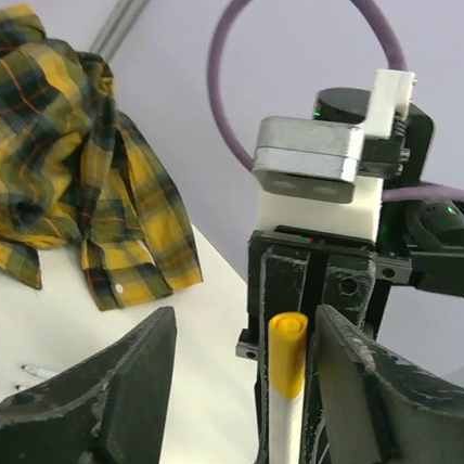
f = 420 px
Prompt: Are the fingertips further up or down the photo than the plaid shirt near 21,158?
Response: down

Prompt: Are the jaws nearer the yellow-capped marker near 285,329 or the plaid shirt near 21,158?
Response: yellow-capped marker

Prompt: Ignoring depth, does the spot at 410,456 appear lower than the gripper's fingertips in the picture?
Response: yes

